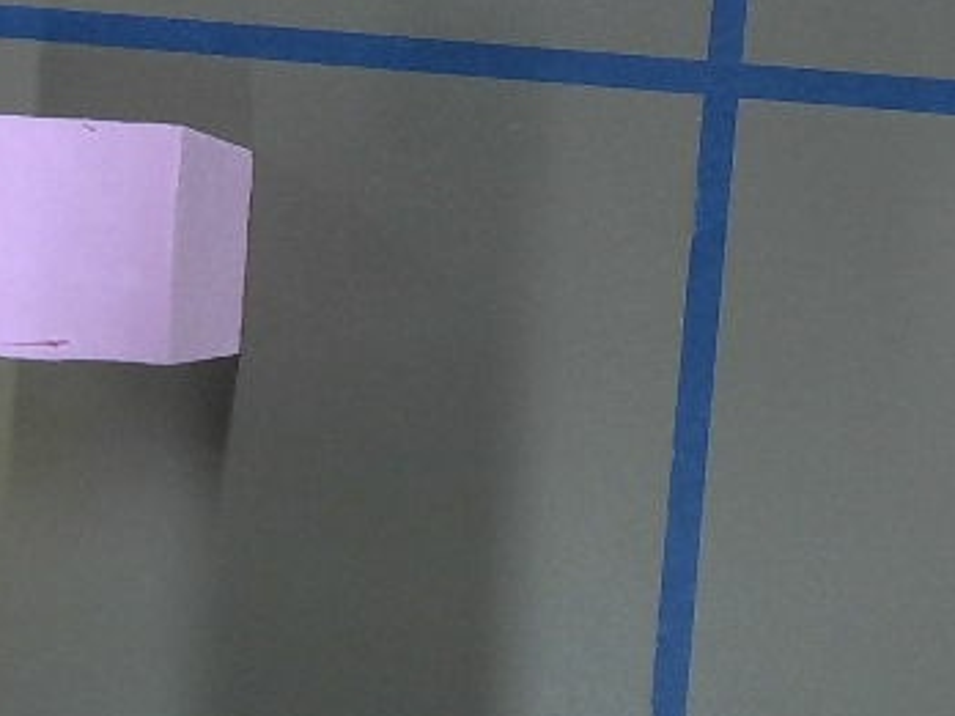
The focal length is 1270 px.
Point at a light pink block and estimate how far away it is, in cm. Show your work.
Position in the image: (91, 237)
Edges: (83, 359), (97, 120)
Size in pixels = √((97 − 83)² + (359 − 120)²) = 239 px
Physical size ≈ 6.0 cm
Depth = focal length × physical size ÷ size in pixels = 1270 × 6.0 ÷ 239 = 31.9 cm
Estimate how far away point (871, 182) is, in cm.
36.7
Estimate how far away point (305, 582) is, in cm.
37.1
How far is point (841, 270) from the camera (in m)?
0.37
